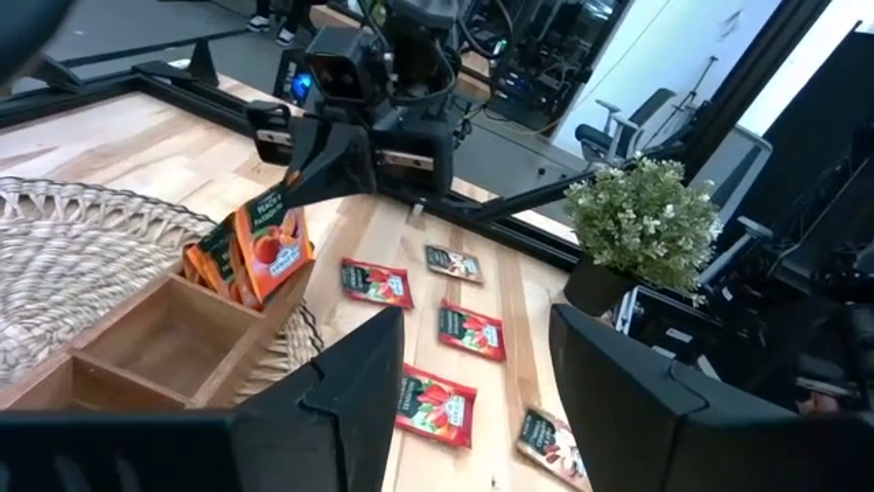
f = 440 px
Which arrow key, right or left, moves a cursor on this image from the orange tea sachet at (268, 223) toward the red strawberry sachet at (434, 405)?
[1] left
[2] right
[2]
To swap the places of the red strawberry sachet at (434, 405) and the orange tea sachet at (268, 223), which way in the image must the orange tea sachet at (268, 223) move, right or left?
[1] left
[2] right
[2]
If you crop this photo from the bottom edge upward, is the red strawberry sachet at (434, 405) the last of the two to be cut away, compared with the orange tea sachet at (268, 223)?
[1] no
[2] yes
[1]
